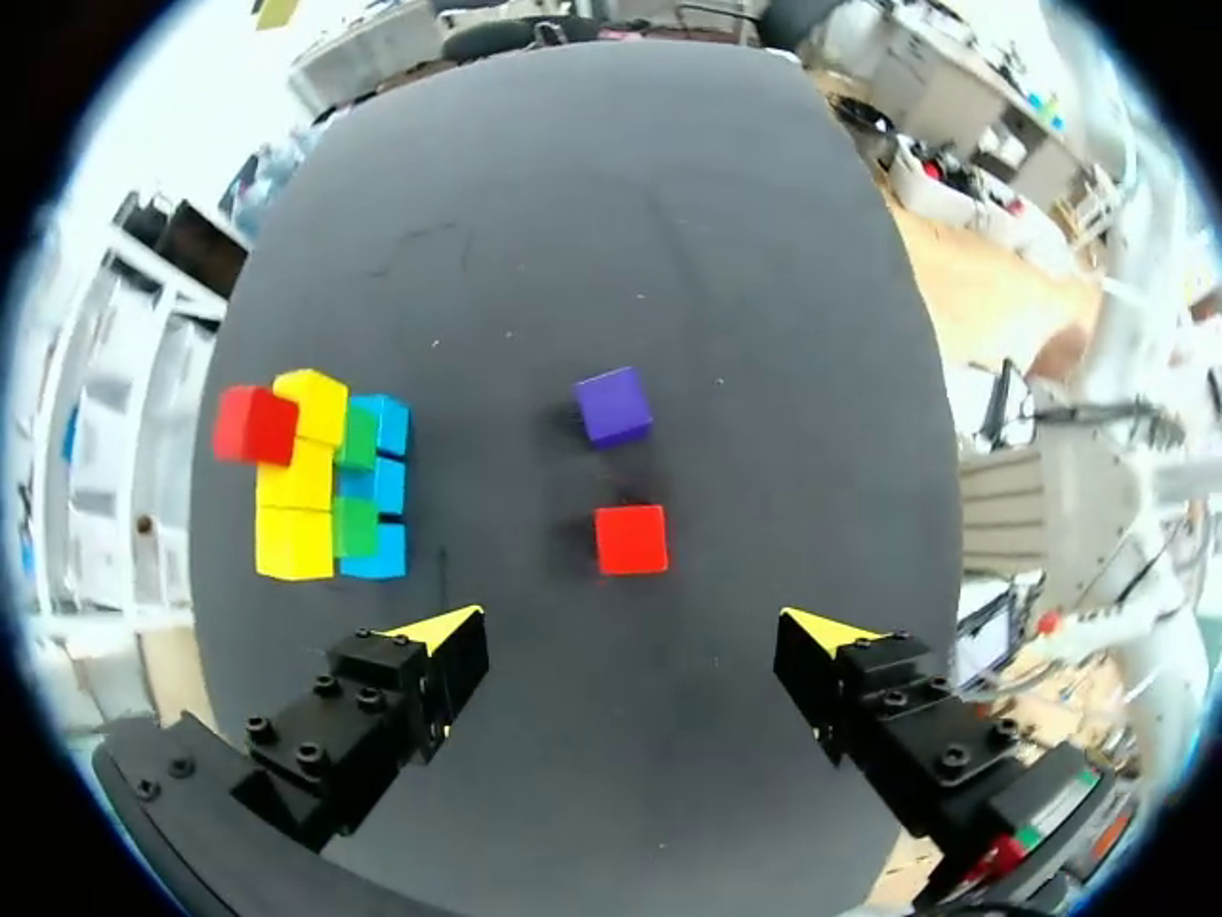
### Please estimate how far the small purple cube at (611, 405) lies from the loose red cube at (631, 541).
around 2.5 inches

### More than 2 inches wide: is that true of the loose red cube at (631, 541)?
no

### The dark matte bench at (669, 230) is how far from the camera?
around 9.3 inches

